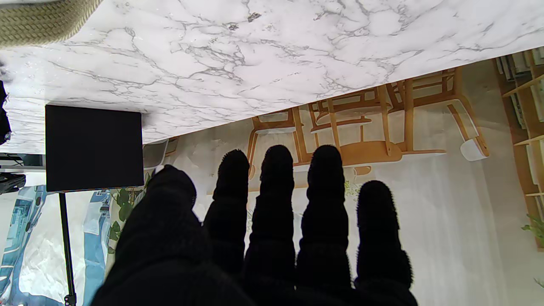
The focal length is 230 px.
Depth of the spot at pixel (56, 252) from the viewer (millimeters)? 1818 millimeters
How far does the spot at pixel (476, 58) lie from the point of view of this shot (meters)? 0.336 meters
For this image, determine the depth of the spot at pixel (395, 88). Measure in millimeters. 587 millimeters
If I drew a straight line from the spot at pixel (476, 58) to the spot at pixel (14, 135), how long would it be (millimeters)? 941 millimeters
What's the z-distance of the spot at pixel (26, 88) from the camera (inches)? 12.6 inches
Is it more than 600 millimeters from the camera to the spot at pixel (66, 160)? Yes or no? No
